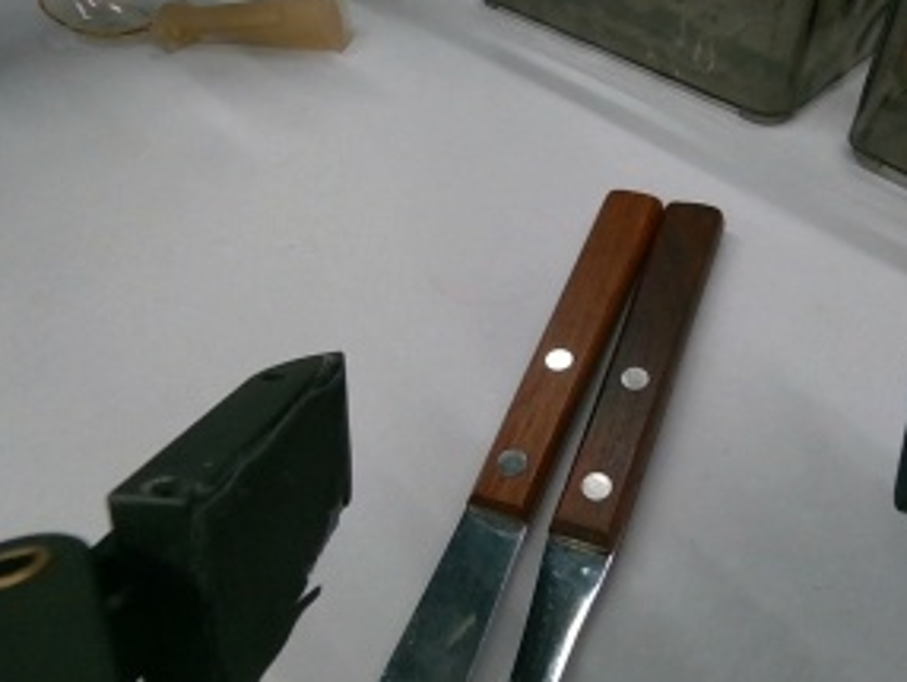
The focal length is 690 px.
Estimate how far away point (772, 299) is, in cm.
17.2
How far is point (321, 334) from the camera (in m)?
0.174
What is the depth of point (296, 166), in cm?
22.2
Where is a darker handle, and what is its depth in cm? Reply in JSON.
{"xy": [594, 505], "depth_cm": 12.9}
